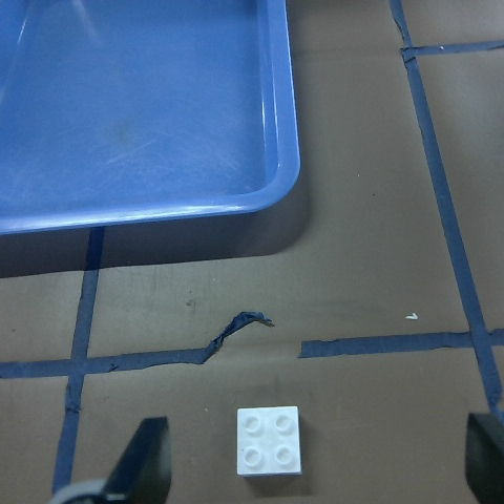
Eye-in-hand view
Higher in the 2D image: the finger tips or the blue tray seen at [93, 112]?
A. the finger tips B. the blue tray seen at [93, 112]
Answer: B. the blue tray seen at [93, 112]
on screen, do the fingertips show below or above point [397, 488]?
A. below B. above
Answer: B. above
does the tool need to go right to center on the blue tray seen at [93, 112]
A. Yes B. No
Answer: B. No
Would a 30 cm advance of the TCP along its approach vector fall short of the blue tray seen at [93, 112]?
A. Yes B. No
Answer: B. No
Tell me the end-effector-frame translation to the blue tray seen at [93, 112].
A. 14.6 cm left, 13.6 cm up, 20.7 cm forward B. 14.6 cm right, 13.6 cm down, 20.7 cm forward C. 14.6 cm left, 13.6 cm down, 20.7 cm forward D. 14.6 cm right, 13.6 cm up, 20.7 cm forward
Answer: A. 14.6 cm left, 13.6 cm up, 20.7 cm forward
